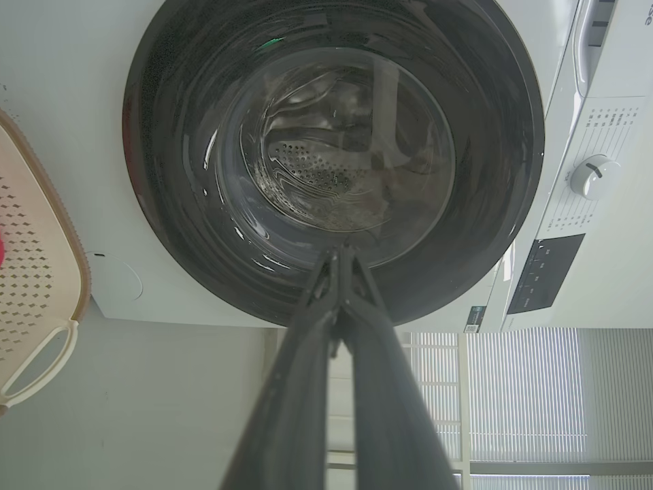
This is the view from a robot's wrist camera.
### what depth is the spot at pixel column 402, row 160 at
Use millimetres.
about 449 millimetres

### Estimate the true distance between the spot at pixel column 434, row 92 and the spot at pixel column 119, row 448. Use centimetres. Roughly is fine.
about 94 centimetres

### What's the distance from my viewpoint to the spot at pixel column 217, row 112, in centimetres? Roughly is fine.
about 41 centimetres

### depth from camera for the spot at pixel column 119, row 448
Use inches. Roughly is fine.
about 30 inches

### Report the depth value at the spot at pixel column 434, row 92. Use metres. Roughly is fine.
about 0.36 metres

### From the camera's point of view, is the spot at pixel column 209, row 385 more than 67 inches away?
no

